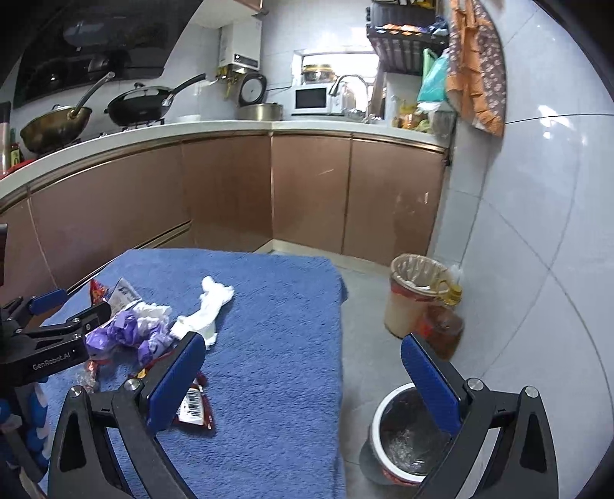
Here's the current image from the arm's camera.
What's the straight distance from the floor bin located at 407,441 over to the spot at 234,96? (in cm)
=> 214.3 centimetres
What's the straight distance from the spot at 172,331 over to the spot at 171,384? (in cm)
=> 27.4 centimetres
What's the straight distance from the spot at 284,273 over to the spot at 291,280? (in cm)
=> 2.6 centimetres
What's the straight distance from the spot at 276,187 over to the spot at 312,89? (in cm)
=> 87.7 centimetres
